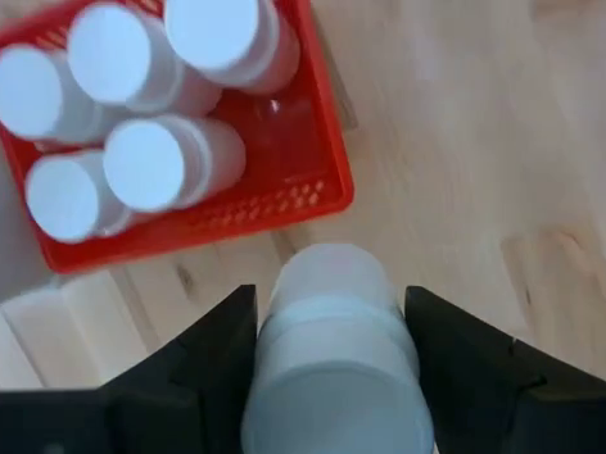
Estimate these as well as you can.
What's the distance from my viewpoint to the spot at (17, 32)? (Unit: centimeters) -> about 17.4 cm
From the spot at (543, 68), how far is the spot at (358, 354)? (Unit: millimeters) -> about 190 mm
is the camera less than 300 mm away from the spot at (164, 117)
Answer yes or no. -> yes
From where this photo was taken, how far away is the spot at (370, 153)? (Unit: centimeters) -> about 21.9 cm
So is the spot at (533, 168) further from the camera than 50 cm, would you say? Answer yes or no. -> no
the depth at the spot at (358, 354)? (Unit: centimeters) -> about 7.5 cm
